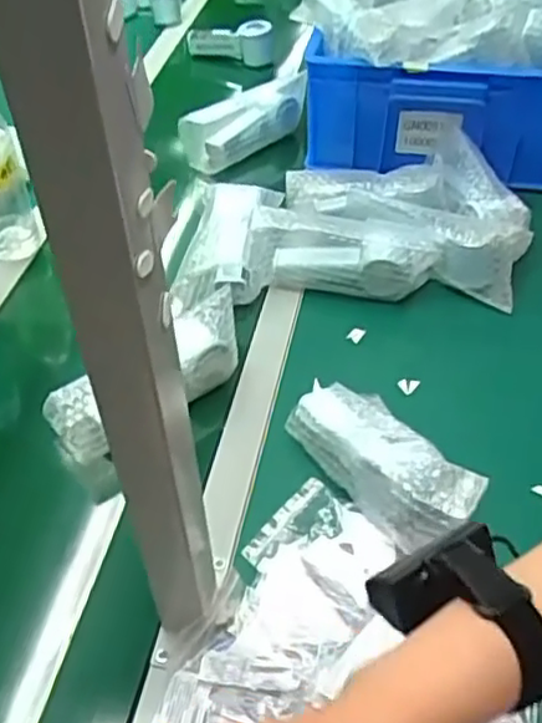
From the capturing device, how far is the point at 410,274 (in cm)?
82.5

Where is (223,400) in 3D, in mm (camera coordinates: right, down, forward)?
(-50, 41, 784)

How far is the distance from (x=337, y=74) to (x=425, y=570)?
713 mm

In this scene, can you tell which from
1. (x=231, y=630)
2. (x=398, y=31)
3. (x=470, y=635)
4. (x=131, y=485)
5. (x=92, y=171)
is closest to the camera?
(x=92, y=171)

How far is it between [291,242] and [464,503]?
370 millimetres

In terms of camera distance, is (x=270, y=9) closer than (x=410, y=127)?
No

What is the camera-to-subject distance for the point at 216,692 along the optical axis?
527 millimetres

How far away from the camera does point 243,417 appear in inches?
28.52

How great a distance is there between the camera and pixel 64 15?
0.836 ft

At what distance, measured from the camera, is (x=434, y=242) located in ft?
2.695

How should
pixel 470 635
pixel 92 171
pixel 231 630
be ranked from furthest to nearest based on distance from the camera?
pixel 231 630 → pixel 470 635 → pixel 92 171

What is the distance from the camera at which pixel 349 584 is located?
57.3 centimetres

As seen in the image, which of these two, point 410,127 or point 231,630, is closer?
point 231,630

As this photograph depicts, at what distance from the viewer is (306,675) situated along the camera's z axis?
52.3cm

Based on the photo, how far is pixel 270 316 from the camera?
81.7cm

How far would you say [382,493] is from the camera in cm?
60.6

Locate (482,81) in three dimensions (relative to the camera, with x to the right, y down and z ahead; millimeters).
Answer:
(247, -327, 886)

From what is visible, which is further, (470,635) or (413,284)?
(413,284)

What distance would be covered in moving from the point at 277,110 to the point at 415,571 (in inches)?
32.72

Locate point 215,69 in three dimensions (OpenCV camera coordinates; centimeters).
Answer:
(-9.7, -51.0, 131.0)

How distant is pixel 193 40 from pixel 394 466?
3.104 feet

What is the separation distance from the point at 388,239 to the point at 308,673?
1.552 ft
